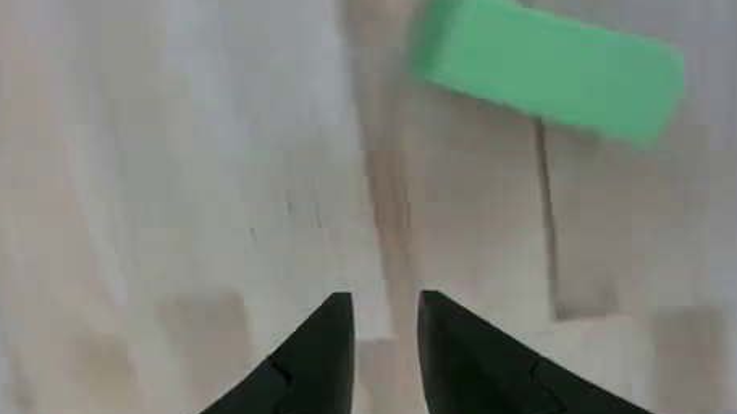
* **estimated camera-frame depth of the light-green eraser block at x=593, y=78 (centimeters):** 10.9
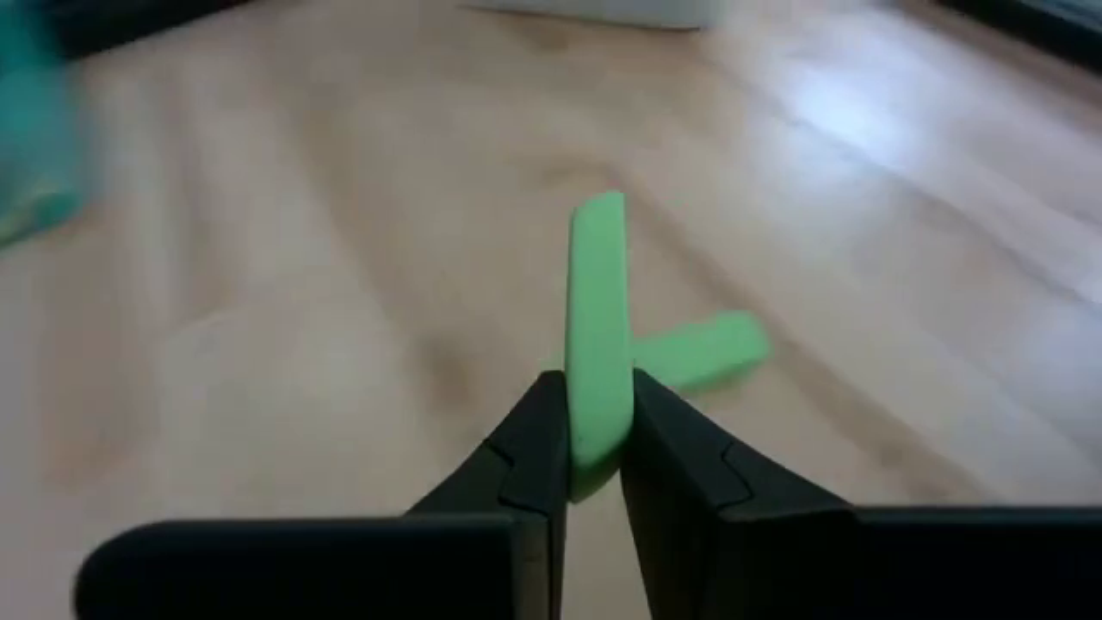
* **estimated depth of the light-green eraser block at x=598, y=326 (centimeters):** 10.1
